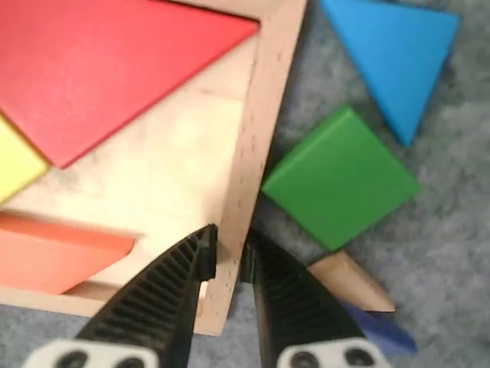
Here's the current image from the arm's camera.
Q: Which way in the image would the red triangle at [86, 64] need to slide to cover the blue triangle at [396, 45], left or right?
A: right
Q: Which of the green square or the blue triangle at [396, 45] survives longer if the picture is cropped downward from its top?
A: the green square
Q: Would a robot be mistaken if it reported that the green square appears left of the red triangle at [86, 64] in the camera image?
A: yes
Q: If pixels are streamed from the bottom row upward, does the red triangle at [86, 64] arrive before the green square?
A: no
